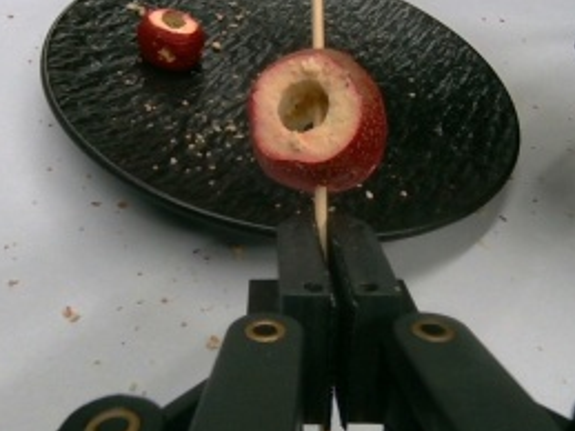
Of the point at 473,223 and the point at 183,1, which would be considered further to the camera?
the point at 183,1

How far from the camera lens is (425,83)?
24.6 centimetres

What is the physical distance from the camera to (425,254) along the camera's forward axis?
0.608 feet

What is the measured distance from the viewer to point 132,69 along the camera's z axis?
8.25 inches

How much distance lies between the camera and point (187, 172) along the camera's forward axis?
0.17 metres

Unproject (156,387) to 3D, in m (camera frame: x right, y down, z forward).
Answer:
(-0.037, 0.048, 0.132)

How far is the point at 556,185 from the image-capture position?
0.753ft

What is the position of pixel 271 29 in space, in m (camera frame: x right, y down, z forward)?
(-0.009, -0.099, 0.259)

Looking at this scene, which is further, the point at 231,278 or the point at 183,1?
the point at 183,1

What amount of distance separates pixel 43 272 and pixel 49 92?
0.223ft

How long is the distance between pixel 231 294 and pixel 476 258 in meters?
0.10

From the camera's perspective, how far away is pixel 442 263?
0.18 meters

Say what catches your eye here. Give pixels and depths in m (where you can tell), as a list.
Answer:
- black plate (431, 83): 0.245 m
- thin wooden skewer (316, 5)

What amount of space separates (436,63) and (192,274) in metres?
0.17

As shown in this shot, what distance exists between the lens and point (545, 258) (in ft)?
0.64

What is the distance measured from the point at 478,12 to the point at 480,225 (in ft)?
0.72

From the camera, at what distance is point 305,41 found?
0.849 feet

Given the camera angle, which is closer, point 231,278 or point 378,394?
point 378,394
